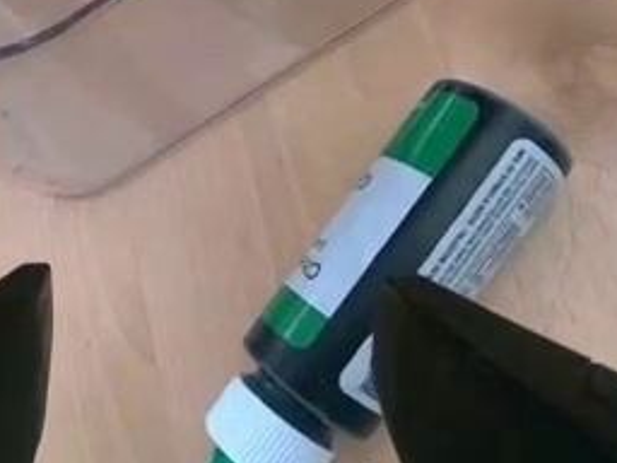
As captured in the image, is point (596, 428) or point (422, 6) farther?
point (422, 6)

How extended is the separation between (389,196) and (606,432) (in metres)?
0.106

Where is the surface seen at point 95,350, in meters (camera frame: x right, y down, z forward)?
(-0.060, 0.034, 0.215)

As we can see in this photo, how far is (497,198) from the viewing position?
0.562 feet

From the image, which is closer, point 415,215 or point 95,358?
point 415,215

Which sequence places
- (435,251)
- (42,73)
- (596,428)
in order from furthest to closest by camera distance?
1. (435,251)
2. (42,73)
3. (596,428)

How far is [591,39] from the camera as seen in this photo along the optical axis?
0.205 metres

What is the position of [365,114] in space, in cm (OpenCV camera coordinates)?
(1.4, -3.1, 21.3)

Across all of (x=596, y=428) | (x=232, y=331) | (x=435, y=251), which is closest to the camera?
(x=596, y=428)

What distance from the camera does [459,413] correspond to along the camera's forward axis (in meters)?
0.088

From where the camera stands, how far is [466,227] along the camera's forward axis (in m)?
0.171

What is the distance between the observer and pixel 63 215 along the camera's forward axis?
225 millimetres

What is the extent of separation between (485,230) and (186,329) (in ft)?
0.272

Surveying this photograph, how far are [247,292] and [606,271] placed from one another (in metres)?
0.084

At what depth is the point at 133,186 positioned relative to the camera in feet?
0.729

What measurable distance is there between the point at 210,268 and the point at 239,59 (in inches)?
2.24

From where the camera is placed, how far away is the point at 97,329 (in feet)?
0.709

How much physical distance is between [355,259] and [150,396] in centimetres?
7.5

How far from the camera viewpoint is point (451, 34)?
0.212m

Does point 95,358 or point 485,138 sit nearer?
point 485,138

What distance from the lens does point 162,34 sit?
158mm

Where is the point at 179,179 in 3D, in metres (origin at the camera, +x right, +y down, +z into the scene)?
(-0.037, -0.015, 0.220)

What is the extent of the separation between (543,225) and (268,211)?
0.218ft
